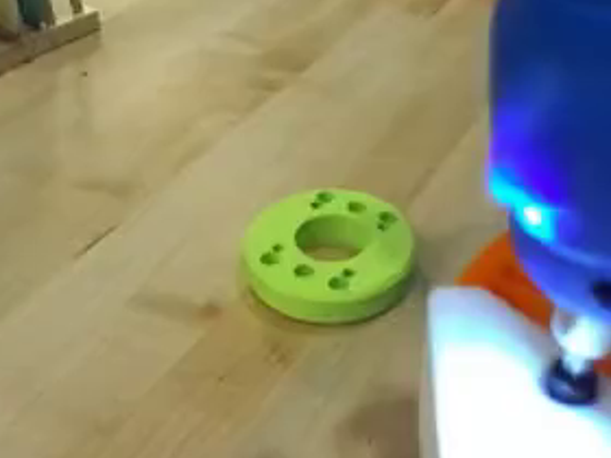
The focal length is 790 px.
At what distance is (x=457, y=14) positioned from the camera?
0.67 m

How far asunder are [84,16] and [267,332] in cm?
35.6

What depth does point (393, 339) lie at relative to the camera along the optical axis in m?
0.39

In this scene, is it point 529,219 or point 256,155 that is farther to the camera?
point 256,155

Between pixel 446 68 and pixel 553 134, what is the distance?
20.83 inches

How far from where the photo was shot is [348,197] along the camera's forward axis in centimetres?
43.7

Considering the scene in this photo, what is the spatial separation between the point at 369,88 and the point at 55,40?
0.794 feet

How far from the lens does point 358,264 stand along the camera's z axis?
39.7cm

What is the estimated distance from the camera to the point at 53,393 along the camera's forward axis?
1.210 ft

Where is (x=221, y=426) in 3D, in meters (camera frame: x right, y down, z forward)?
(-0.035, 0.084, 0.351)

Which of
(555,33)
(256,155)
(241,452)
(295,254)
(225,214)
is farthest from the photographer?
(256,155)

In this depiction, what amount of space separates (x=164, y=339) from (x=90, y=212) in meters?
0.11

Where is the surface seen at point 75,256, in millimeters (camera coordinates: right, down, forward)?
(-120, 14, 439)

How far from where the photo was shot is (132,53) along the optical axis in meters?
0.62

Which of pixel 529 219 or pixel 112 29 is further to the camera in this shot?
pixel 112 29

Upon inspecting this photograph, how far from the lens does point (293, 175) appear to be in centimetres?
49.1

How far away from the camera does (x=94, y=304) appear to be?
1.349 ft
